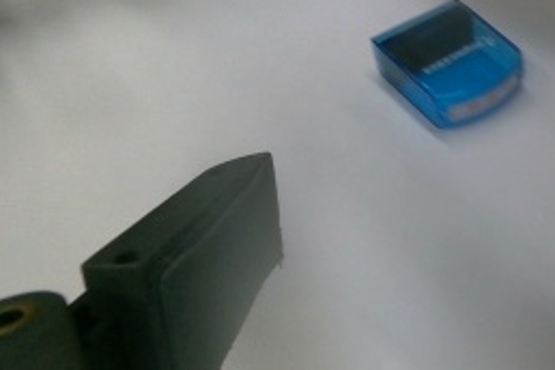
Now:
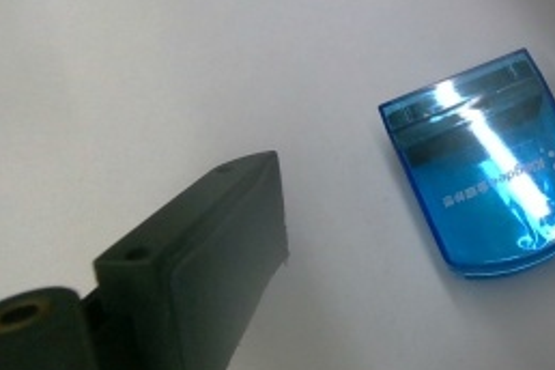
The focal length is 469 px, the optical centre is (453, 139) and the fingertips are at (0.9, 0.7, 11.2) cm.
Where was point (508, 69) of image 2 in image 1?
[449, 11]
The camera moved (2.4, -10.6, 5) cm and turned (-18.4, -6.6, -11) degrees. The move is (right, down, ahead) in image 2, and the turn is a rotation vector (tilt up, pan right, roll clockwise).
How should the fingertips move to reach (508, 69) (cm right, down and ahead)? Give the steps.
In image 1: (449, 11)
Lens distortion: small
Corrected for the turn = (449, 11) rotated by (18.4, 6.6, 11) degrees = (552, -167)
Shift in y = -167 - 69 = -236 px
Pixels from centre = -167 - 139 = -306 px
Depth = (focal length * move down - pixels from centre * move ahead) / shift = (469 * (-10.6) - (-306) * 5) / (-236) = (-4971.4 - (-1530)) / (-236) = -3441.4 / (-236) = 14.6 cm
Right of the camera = (x - centre x) * depth / focal length = (508 - 453) * 14.6 / 469 = 1.7 cm
Down from the camera = (y - centre y) * depth / focal length = (69 - 139) * 14.6 / 469 = -2.2 cm
From the fingertips = (right, down, depth) - fingertips = (1.7, -2.2, 14.6) - (0.9, 0.7, 11.2) = (0.8, -2.9, 3.4) cm
Would the fingertips close on that exact spot? no
